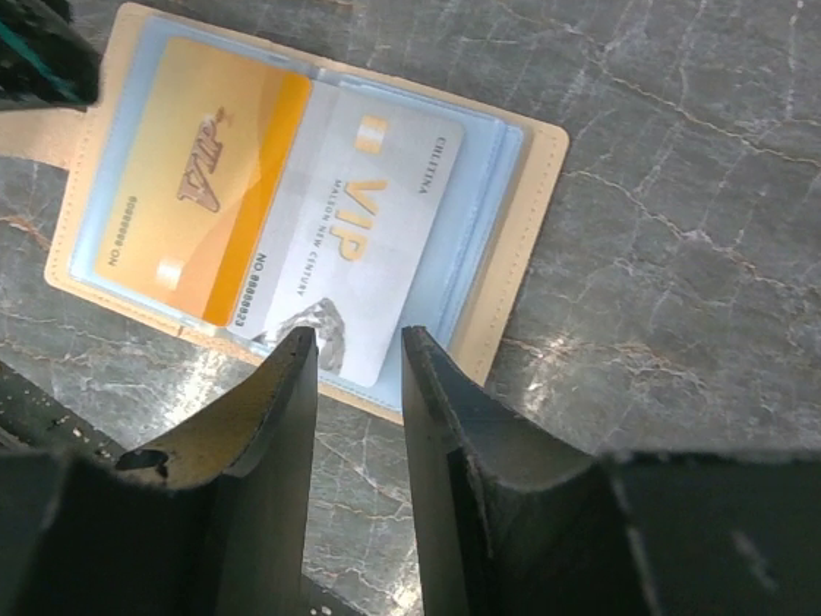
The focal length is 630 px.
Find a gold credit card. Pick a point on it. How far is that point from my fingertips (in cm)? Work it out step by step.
Where the fingertips would meet: at (359, 340), depth ≈ 14.9 cm
Gold credit card: at (227, 103), depth ≈ 20.9 cm
Forward = object depth - fingertip depth = 20.9 - 14.9 = 6.0 cm
Right of the fingertips ≈ -4.4 cm
Down from the fingertips ≈ -7.1 cm
Straight-line distance = √(forward² + right² + down²) = √(6.0² + (-4.4)² + (-7.1)²) = 10.3 cm
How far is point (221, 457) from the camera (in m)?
0.07
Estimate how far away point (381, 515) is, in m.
0.21
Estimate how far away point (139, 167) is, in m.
0.22
